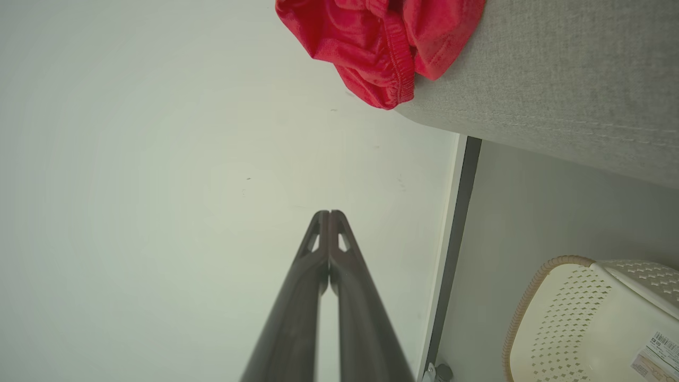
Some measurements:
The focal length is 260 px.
Along the depth axis, the spot at <117, 188> lies beyond the spot at <195, 34> by 9.9 cm.
From where the picture was taken, the spot at <322, 40> is about 22.5 cm away.
The distance between the lens and the spot at <110, 187> is 56.4 cm.
Along the camera's viewing axis, the spot at <69, 43> is 43.9 cm out.
The spot at <329, 190> appears at a camera distance of 64.0 cm.
The spot at <216, 72> appears at a camera distance of 50.2 cm.
